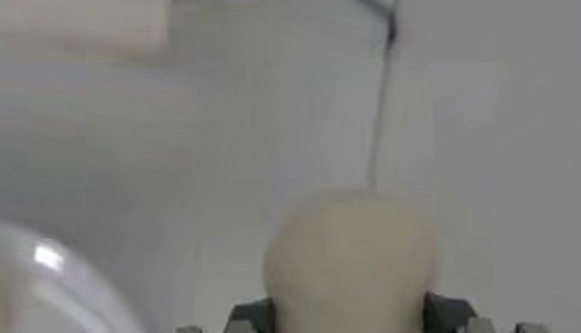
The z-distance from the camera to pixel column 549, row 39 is 63.7 cm.
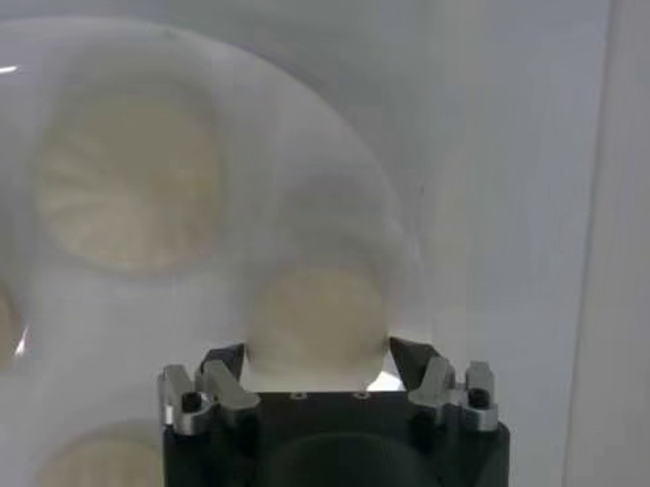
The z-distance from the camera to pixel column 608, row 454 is 35.0 cm.
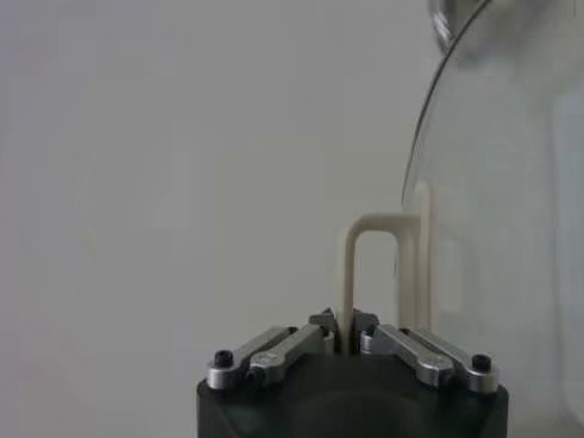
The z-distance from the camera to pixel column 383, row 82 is 57.6 cm.
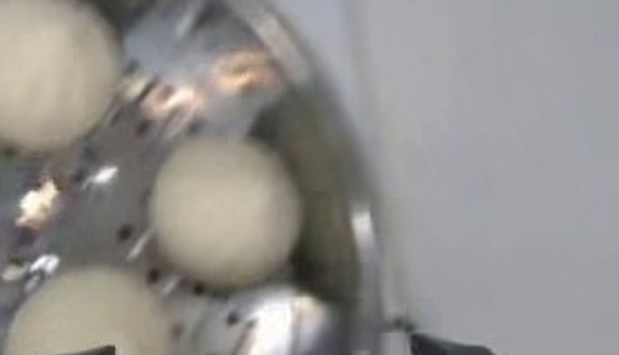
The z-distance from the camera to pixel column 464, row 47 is 58.8 cm.
